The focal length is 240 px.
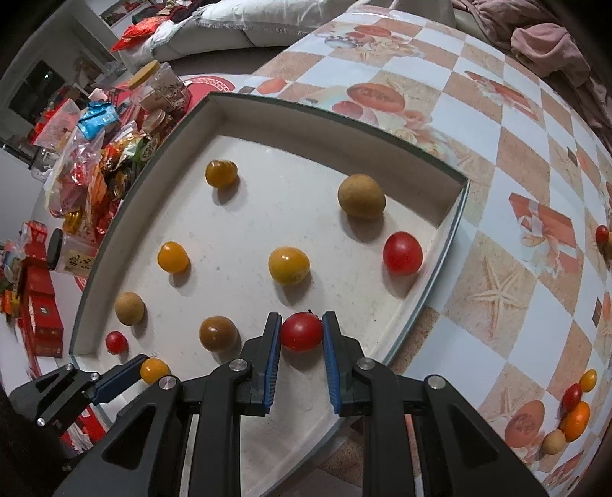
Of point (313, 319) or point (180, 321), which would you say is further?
point (180, 321)

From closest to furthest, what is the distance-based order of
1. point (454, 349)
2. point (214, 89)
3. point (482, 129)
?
point (454, 349), point (482, 129), point (214, 89)

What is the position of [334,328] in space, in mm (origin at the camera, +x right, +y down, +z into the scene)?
(15, 31, 102)

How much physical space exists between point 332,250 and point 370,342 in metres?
0.058

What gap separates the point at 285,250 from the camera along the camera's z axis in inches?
4.80

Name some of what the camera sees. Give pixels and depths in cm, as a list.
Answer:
- red tomato [301,332]: 11.0 cm
- checked tablecloth [497,190]: 12.3 cm
- white shallow tray [244,213]: 15.5 cm

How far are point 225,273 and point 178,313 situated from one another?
0.047m

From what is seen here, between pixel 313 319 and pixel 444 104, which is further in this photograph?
pixel 444 104

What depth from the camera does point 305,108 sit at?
130 mm

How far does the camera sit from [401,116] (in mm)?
151

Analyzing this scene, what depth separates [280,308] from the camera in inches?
5.34

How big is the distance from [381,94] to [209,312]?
0.223 m

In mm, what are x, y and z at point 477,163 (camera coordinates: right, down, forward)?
(134, -74, 130)

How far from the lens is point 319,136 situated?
14.7cm

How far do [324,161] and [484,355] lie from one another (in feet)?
0.552

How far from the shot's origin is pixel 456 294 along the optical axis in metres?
0.118

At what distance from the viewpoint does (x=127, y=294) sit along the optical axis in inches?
5.59

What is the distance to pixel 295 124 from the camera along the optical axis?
14.8 cm
